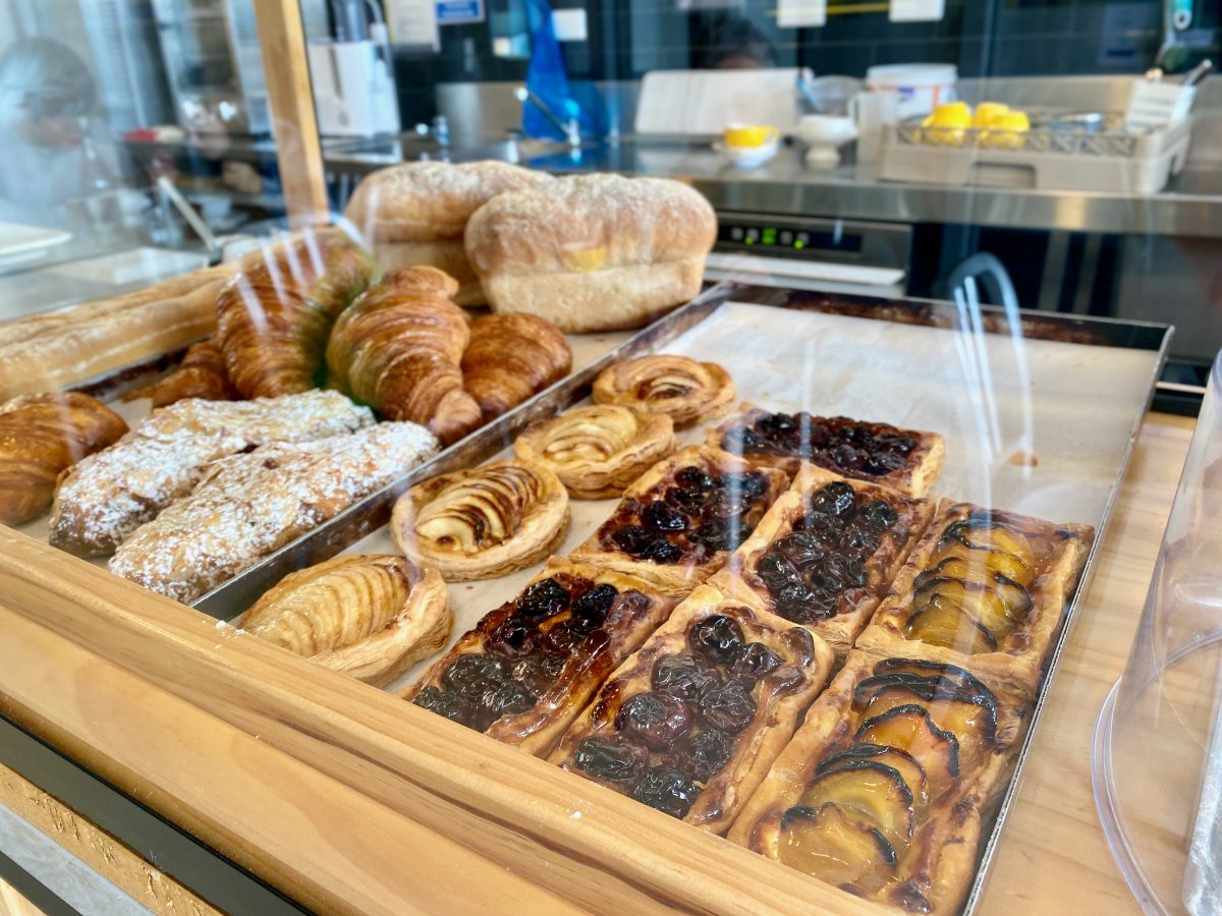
How wide is the rectangular fruit tart at (699, 709) from the gripper's point of view? Roughly is fine.
7 centimetres
What's the distance from my viewpoint to the puff pastry at (264, 506)? Roughly is fine.
65 centimetres
If you stretched a string from the puff pastry at (264, 506) straight to the rectangular fruit tart at (699, 709), how long would it be? Roughly is fine.
26 centimetres
